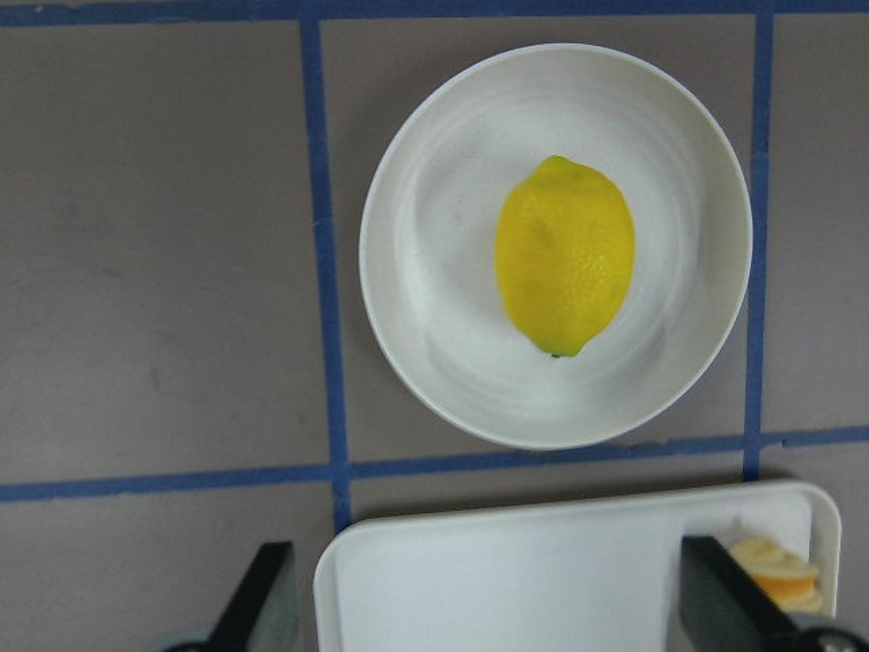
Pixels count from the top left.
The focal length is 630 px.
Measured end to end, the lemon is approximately 9.0 centimetres.
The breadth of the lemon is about 6.2 centimetres.
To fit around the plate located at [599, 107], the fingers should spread 19.7 centimetres.
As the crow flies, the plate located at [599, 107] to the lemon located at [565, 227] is 8.8 centimetres.
